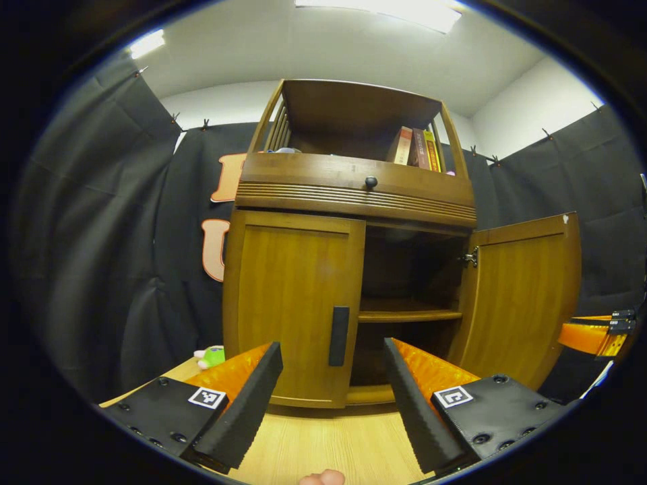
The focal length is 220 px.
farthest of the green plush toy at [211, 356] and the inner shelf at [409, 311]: The green plush toy.
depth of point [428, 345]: 527 millimeters.
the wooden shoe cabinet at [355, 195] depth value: 422 millimeters.
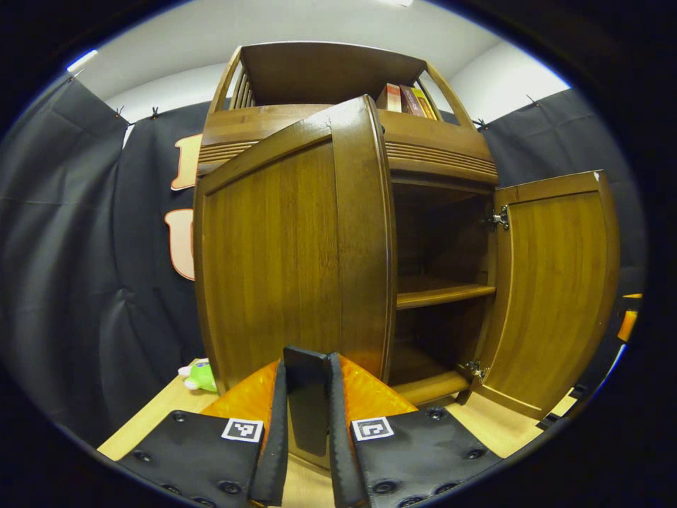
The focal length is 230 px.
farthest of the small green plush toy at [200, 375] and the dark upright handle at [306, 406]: The small green plush toy.
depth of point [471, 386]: 386 millimeters.
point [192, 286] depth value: 735 millimeters.
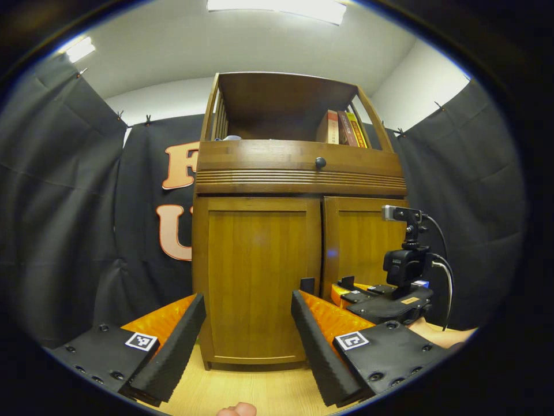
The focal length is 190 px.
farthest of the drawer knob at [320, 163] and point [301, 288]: The drawer knob at [320, 163].
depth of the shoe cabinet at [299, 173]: 400 millimeters.
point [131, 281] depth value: 666 millimeters.
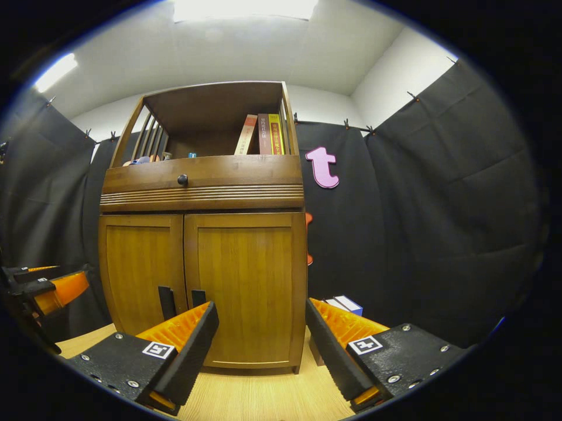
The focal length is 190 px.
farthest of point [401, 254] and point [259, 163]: Point [401, 254].
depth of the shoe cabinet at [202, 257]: 384 millimeters.
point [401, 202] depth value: 942 millimeters.
